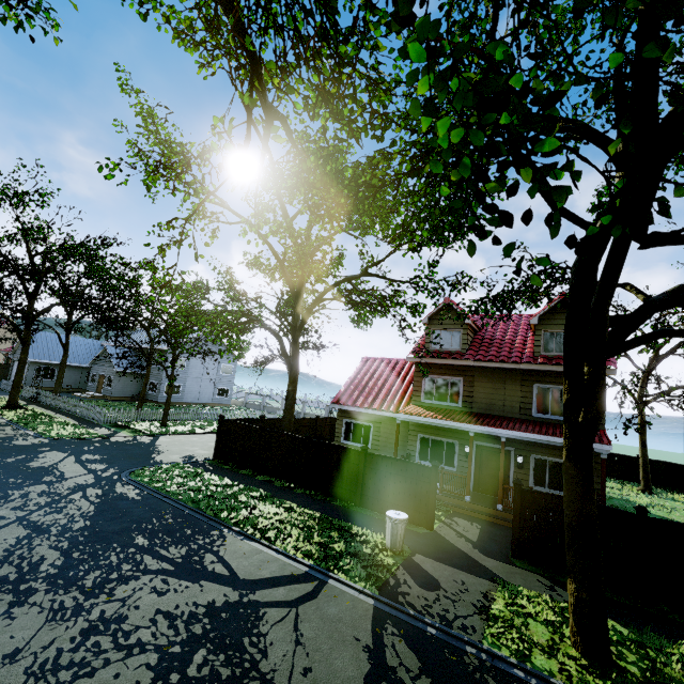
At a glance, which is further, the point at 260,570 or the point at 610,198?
the point at 260,570

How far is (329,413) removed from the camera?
39.3 meters

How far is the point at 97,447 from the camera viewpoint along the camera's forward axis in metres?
17.7

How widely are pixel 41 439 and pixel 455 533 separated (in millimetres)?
20484

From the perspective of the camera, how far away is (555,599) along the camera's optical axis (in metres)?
8.19

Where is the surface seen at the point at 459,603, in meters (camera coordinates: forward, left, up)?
(7.71, -2.64, -5.89)

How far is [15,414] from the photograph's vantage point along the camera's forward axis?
2367cm

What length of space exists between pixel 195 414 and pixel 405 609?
29.7 meters

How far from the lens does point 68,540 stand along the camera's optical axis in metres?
8.45

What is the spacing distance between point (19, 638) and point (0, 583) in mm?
1944

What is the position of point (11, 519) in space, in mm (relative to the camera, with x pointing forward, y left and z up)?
(9102, 8803, -4736)

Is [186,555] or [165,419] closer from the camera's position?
[186,555]

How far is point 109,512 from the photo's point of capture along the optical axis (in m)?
10.3

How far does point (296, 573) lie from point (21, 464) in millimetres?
12836

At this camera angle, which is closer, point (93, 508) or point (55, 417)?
point (93, 508)

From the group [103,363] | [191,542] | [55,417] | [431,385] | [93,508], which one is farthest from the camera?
[103,363]

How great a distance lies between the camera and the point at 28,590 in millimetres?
6516

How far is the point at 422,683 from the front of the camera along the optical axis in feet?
18.0

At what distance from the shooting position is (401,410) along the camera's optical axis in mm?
16312

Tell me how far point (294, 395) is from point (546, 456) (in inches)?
495

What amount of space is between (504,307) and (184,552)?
36.8 feet

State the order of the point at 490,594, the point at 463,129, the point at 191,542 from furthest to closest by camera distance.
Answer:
1. the point at 191,542
2. the point at 490,594
3. the point at 463,129

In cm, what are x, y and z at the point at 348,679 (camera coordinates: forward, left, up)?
(540, -11, -533)
